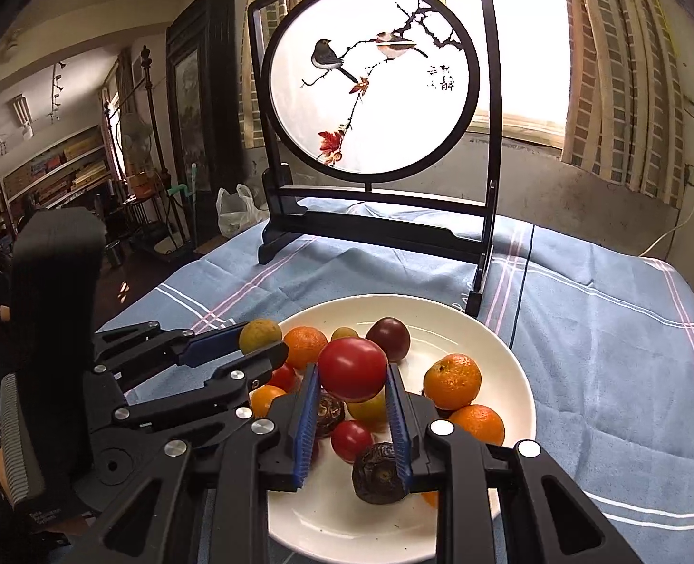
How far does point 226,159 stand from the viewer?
53.51 inches

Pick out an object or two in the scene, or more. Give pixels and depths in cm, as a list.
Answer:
- red tomato [352, 369]: 11.5 cm
- black-framed round bird screen [375, 98]: 31.7 cm
- white plate [504, 350]: 22.7 cm

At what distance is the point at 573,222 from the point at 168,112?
223.5 centimetres

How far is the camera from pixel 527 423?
16.6 cm

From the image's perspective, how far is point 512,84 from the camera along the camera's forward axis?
2.287ft

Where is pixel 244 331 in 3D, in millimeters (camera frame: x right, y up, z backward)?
(-65, -31, -176)

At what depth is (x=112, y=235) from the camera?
2872 mm

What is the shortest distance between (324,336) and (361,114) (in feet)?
0.921

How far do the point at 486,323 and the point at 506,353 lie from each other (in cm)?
8.5

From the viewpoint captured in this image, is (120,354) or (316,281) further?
(316,281)

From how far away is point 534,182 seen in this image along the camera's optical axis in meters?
0.801

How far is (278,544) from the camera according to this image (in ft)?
0.447

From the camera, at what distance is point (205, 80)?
1.088m

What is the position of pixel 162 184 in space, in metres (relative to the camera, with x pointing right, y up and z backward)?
(-1.403, 0.759, -1.826)

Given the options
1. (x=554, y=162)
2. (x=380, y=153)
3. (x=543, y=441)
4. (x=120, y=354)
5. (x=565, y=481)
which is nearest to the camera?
(x=565, y=481)

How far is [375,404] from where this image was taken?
200 millimetres

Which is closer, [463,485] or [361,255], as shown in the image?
[463,485]

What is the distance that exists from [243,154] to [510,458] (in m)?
1.685
